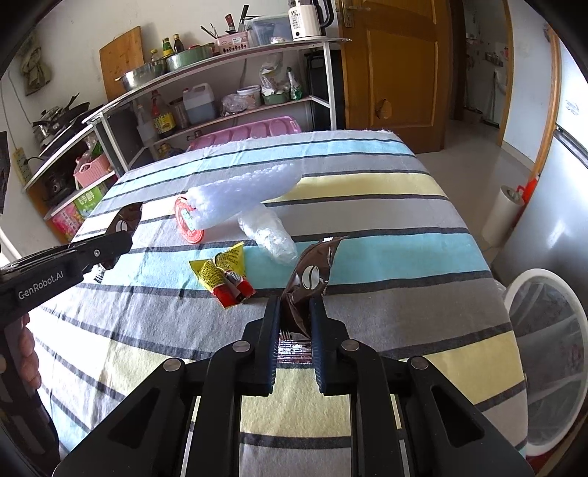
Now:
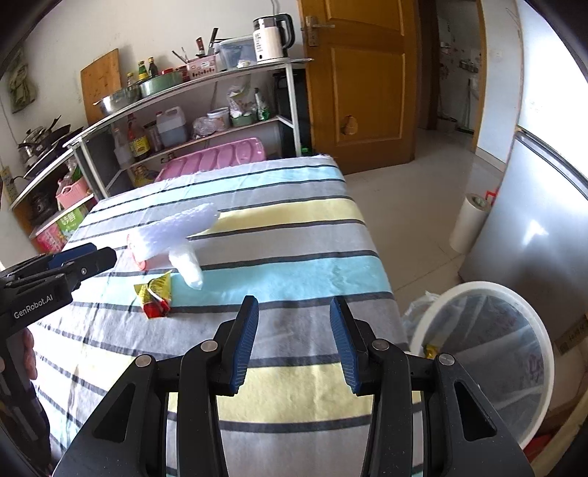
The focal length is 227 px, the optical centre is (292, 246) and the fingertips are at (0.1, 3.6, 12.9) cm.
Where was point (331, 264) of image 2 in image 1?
[438, 240]
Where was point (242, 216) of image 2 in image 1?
[320, 183]
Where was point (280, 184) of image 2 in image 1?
[354, 154]
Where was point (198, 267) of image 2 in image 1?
[288, 236]
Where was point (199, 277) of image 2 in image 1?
[292, 249]
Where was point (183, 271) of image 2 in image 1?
[266, 243]
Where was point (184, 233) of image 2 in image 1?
[261, 195]
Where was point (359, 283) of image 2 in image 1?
[466, 261]
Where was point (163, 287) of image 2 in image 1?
[237, 263]
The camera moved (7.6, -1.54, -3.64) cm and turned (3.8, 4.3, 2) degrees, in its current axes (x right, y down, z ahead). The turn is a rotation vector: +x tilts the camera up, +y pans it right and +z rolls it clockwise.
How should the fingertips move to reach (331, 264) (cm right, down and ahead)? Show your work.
In image 1: (438, 240)
Lens distortion: too large to triangulate
Estimated depth ≈ 21.5 cm
Right of the camera = (x - centre x) * depth / focal length = (331 - 292) * 21.5 / 227 = 3.7 cm
Down from the camera = (y - centre y) * depth / focal length = (264 - 246) * 21.5 / 227 = 1.7 cm
From the fingertips = (right, down, depth) - fingertips = (3.7, 1.7, 21.5) - (0.1, 3.6, 12.9) = (3.6, -1.9, 8.6) cm
Between the fingers? no
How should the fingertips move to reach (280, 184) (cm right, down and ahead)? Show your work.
In image 1: (354, 154)
Lens distortion: too large to triangulate
Estimated depth ≈ 33.4 cm
Right of the camera ≈ -1.8 cm
Down from the camera ≈ -9.5 cm
From the fingertips = (right, down, depth) - fingertips = (-1.8, -9.5, 33.4) - (0.1, 3.6, 12.9) = (-1.9, -13.1, 20.5) cm
Between the fingers? no
